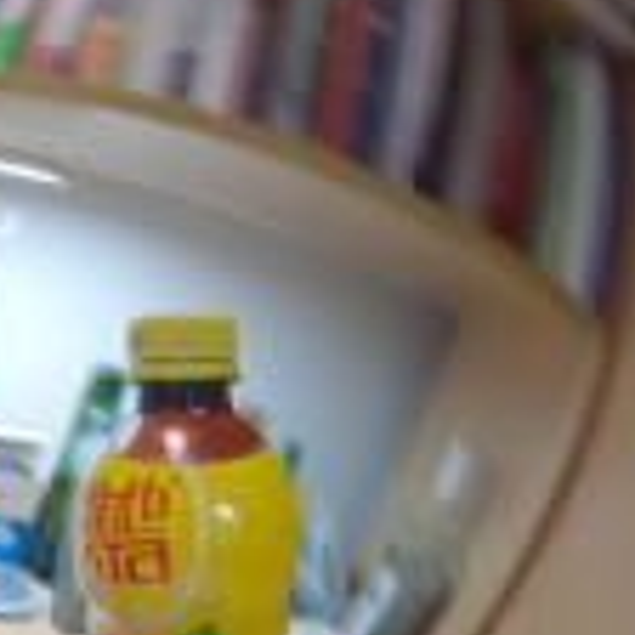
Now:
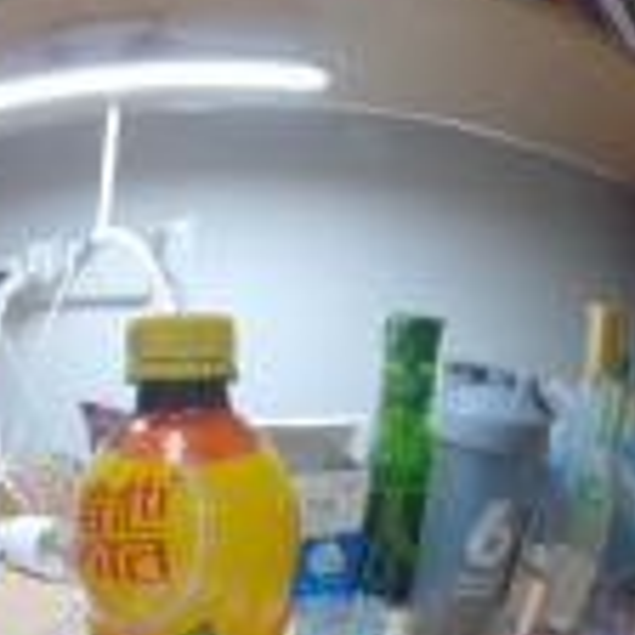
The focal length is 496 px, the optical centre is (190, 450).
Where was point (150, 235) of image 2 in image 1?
out of view
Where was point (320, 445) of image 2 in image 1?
[7, 451]
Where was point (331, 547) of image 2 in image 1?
[2, 526]
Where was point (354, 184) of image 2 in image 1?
[149, 235]
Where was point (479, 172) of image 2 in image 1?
[275, 247]
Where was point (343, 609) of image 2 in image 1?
[0, 574]
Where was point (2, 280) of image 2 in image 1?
out of view
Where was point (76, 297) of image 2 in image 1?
out of view
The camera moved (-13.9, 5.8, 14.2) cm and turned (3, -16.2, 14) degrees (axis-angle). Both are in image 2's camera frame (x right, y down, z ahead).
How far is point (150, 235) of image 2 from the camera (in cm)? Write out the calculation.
Match in image 1: out of view, so can't triangulate
Depth ≈ 56.9 cm
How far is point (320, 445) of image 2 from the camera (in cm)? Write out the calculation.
Match in image 1: (7, 451)
Lens distortion: too large to triangulate
Depth ≈ 37.0 cm
